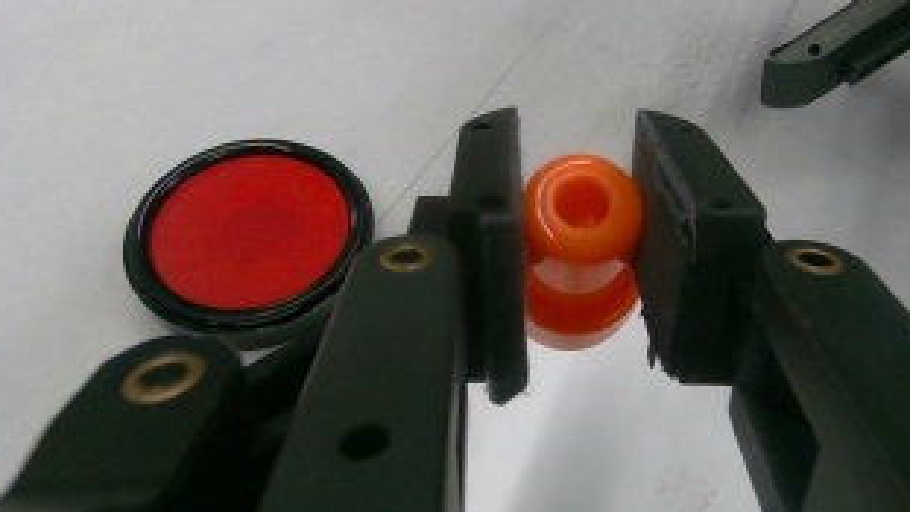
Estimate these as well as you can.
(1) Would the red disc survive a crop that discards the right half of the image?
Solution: yes
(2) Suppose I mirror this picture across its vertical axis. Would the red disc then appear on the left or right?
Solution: right
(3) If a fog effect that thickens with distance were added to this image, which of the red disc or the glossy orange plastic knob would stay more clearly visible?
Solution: the glossy orange plastic knob
